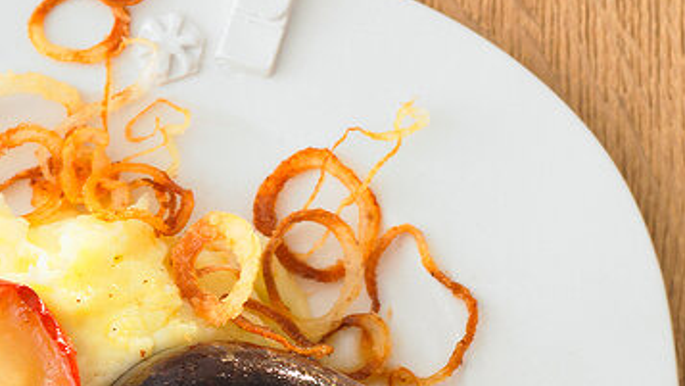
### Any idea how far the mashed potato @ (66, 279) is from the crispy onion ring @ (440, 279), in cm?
Around 11.2 centimeters.

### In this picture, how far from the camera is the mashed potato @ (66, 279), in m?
The depth is 0.668 meters.

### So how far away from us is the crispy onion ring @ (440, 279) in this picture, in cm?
The depth is 70.1 centimeters.

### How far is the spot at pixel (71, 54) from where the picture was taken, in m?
Depth: 0.707 meters.

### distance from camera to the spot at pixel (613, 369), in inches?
About 27.4 inches.

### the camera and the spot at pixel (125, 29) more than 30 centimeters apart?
Yes.

